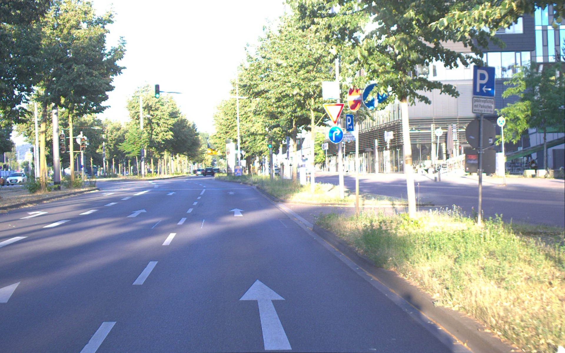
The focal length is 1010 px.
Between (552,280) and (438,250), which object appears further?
(438,250)

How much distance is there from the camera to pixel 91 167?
201 feet

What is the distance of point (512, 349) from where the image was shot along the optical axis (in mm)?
7383

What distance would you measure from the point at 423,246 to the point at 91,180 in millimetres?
45908

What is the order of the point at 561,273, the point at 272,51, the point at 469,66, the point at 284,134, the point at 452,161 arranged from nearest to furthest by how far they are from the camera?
the point at 561,273, the point at 469,66, the point at 272,51, the point at 284,134, the point at 452,161

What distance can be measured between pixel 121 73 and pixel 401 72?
32.4m

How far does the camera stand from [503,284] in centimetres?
1044

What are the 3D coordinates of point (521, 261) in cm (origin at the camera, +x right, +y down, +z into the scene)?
(286, 105, 1197)

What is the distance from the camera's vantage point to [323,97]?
3916 centimetres

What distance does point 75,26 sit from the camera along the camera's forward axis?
1842 inches

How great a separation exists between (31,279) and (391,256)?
4.77 m

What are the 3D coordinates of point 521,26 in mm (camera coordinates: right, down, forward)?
(2455, -1478, 10260)

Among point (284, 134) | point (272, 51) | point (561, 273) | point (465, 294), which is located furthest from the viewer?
point (284, 134)

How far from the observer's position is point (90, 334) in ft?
29.6

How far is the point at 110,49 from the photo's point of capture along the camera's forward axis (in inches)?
1834

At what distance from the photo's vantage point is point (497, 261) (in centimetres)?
1250

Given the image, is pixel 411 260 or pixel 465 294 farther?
pixel 411 260

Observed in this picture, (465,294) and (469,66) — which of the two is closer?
(465,294)

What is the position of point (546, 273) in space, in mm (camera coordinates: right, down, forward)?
(2655, 997, 10088)

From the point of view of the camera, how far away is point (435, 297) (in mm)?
10310

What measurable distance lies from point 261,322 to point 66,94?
127 ft

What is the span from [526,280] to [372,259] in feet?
15.7

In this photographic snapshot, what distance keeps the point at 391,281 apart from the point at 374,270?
1.51 metres
